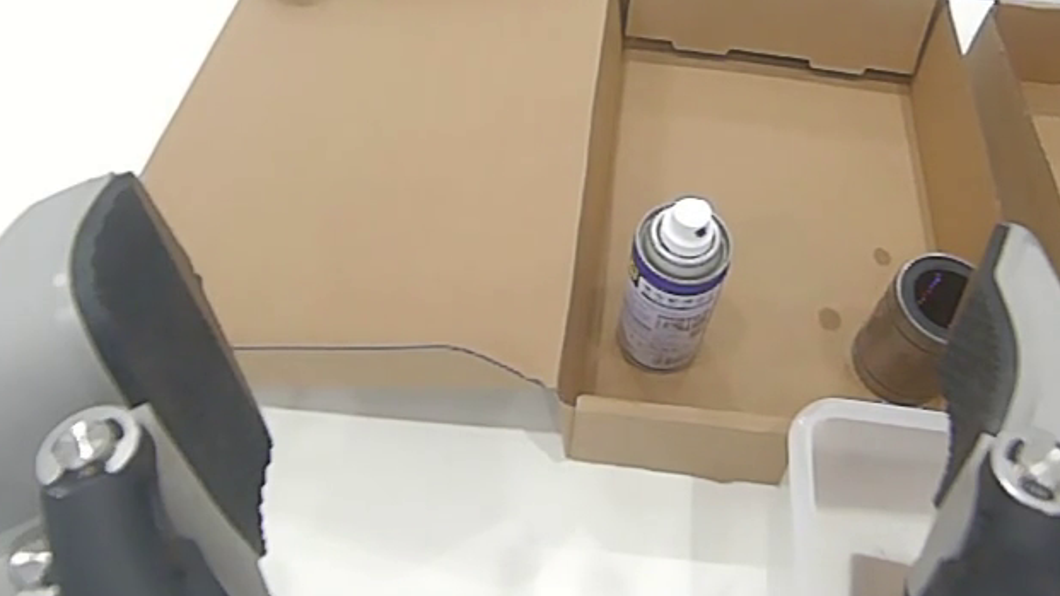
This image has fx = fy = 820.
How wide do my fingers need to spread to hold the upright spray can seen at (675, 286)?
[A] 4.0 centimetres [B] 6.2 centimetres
A
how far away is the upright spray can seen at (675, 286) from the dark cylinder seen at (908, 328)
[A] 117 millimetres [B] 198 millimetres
A
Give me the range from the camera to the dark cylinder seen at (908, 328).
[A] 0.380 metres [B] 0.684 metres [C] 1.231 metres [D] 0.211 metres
A
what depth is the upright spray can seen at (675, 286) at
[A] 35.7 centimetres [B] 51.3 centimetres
A
